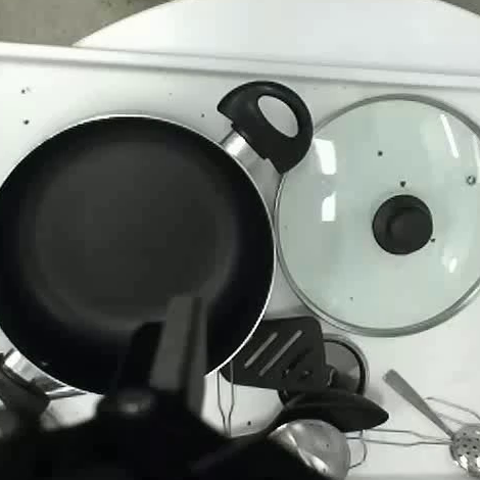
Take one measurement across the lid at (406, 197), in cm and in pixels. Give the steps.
Real size ≈ 24.4 cm
Opposite edges: (323, 316), (462, 117)
Size in the image = √((462 − 323)² + (316 − 117)²) = 243 px
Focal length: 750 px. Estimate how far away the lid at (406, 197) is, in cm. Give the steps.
Distance from the camera = focal length × real size ÷ size in the image = 750 × 24.4 ÷ 243 = 75.3 cm
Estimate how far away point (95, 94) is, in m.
0.713
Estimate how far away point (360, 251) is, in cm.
76.2
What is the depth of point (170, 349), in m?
0.135
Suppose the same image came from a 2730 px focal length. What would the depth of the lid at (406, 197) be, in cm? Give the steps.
Distance from the camera = focal length × real size ÷ size in the image = 2730 × 24.4 ÷ 243 = 274.1 cm
